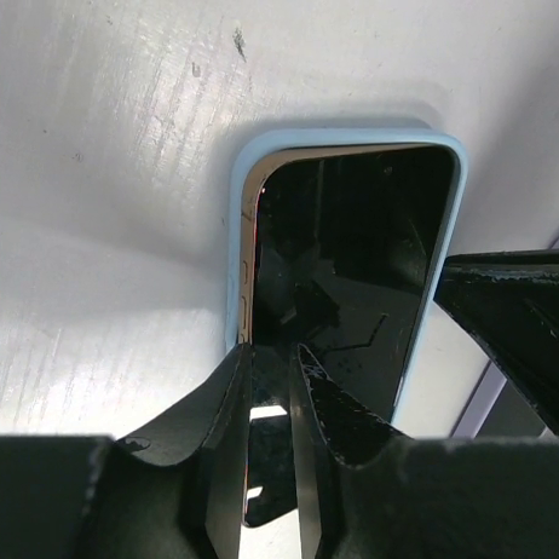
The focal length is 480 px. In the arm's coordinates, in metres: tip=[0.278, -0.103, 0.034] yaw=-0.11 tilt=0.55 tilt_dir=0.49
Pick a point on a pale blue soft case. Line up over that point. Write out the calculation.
Pale blue soft case: pixel (236, 183)
Where the gripper would land: (239, 326)
Error right in the picture ≈ 0.005 m
Error up in the picture ≈ 0.048 m
Picture right, in the arm's axes = (cos(yaw), sin(yaw)) = (cos(-0.11), sin(-0.11)) = (0.994, -0.110)
Picture up, in the arm's axes = (-sin(yaw), cos(yaw)) = (0.110, 0.994)
Move = error right * picture right + error up * picture up = 0.005 * (0.994, -0.110) + 0.048 * (0.110, 0.994) = (0.010, 0.047) m
New position = tip + move = (0.278, -0.103) + (0.010, 0.047) = (0.288, -0.056) m
Length of the move = sqrt(0.010^2 + 0.047^2) = 0.048 m
Lined up before the move (within 0.02 m)? 0.048 >= 0.02, so no
